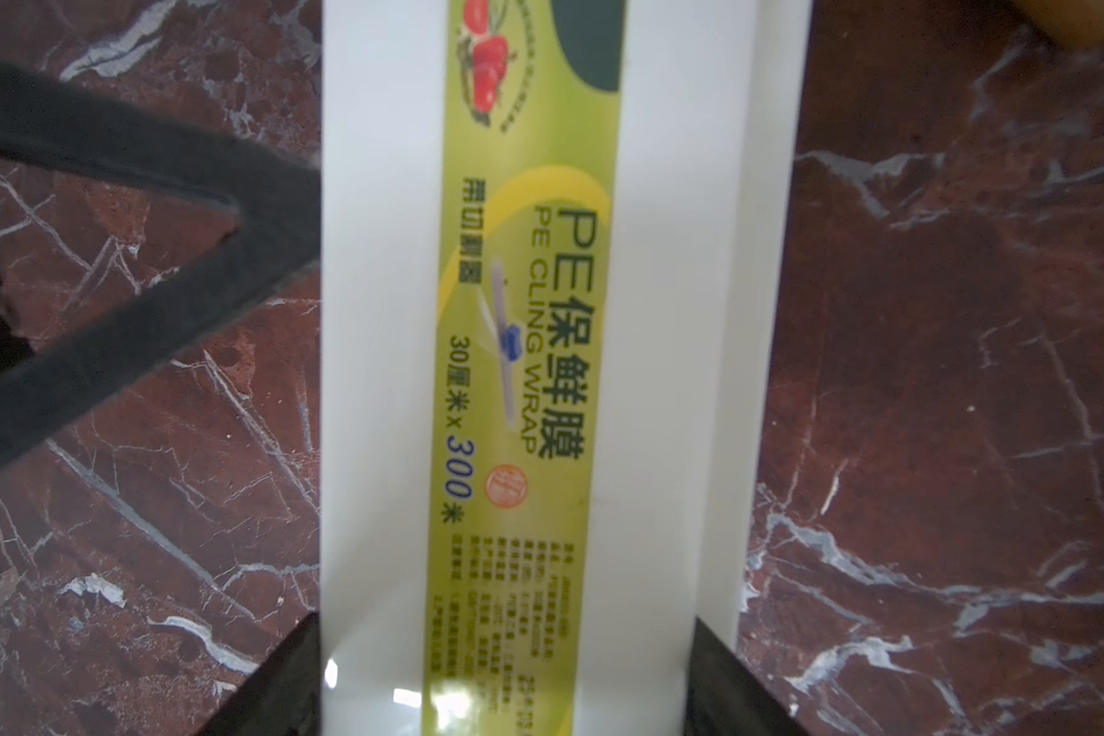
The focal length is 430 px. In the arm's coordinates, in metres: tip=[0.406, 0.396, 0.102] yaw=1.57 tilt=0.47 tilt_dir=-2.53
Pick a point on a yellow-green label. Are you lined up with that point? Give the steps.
Yellow-green label: pixel (533, 54)
Going straight down, the gripper lands at: (500, 631)
Gap right in the image: about 0.009 m
Gap up in the image: about 0.104 m
Image right, in the arm's axes = (cos(yaw), sin(yaw)) = (cos(1.57), sin(1.57)) = (0.001, 1.000)
Image up, in the arm's axes = (-sin(yaw), cos(yaw)) = (-1.000, 0.001)
Move = gap right * image right + gap up * image up = 0.009 * (0.001, 1.000) + 0.104 * (-1.000, 0.001) = (-0.104, 0.009) m
Target = tip + move = (0.406, 0.396) + (-0.104, 0.009) = (0.302, 0.405) m
Distance to move = sqrt((-0.104)^2 + 0.009^2) = 0.104 m
Lined up (within 0.02 m)? 0.104 >= 0.02, so no
